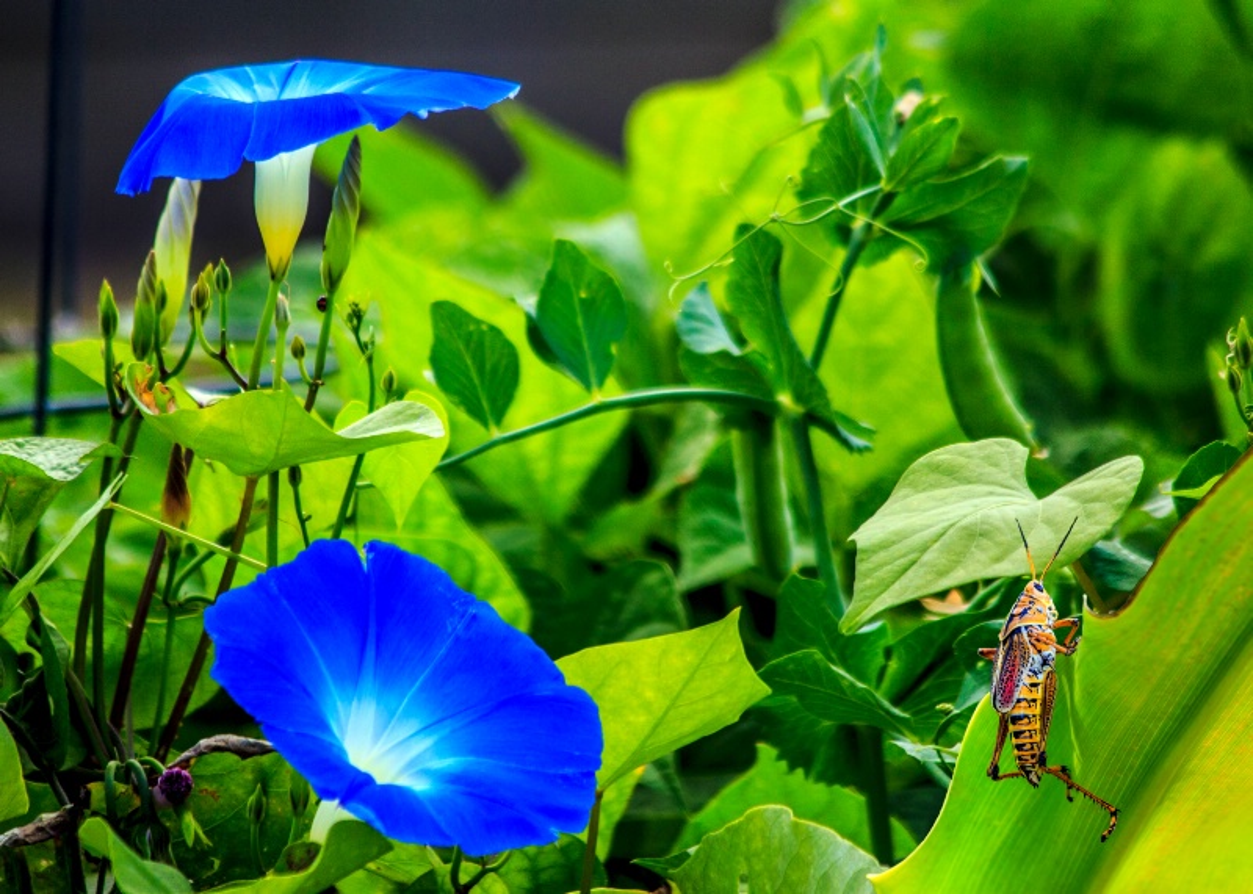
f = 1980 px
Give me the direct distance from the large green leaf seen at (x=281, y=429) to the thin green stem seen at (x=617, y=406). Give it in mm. Roughly 141 millimetres in a straight line.
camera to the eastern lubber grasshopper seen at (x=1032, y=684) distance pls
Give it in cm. About 42.6 centimetres.
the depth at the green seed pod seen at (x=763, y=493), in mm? I'd estimate 611 millimetres.
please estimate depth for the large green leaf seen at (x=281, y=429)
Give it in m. Roughly 0.442 metres from the viewpoint.
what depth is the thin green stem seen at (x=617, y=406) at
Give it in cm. 56.1 centimetres, roughly.
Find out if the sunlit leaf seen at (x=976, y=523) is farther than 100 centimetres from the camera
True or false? false
